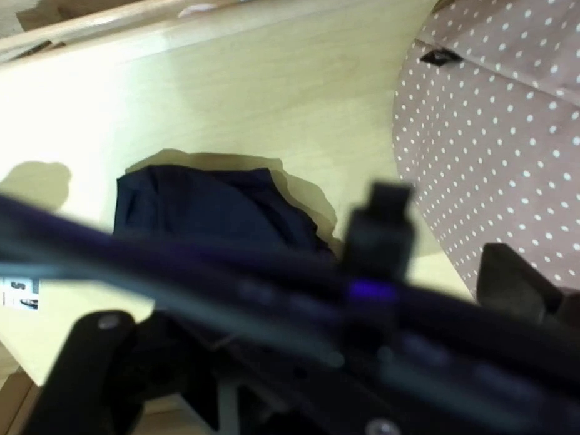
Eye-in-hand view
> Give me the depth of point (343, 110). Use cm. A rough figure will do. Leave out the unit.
52
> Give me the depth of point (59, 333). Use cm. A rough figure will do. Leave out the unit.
69
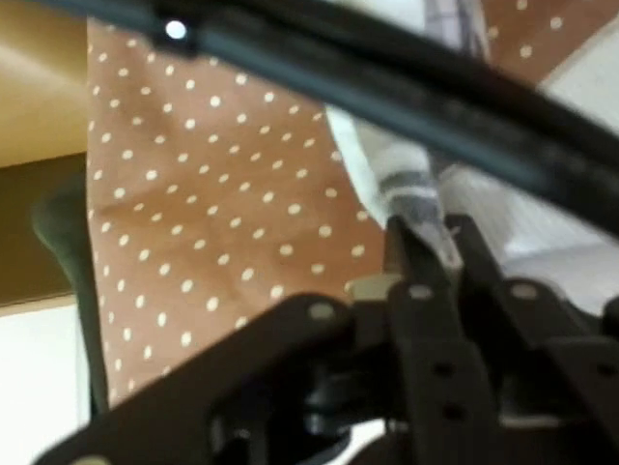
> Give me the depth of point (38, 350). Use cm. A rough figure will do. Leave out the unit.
159
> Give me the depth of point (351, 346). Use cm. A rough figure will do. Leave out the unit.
12
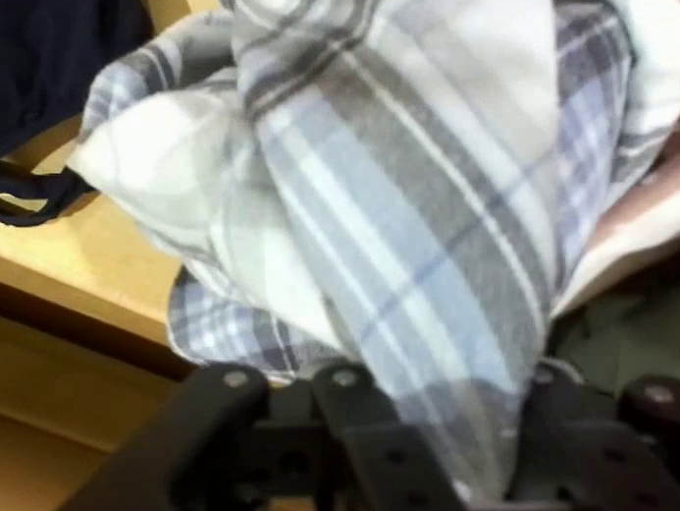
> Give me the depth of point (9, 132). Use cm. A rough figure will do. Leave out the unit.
54
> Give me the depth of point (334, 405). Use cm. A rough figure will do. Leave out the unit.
12
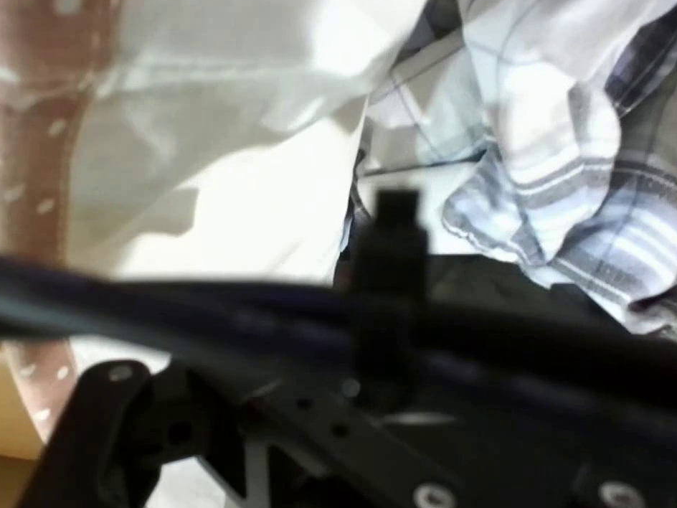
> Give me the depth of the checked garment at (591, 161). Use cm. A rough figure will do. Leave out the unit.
20
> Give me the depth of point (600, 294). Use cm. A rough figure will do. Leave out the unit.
23
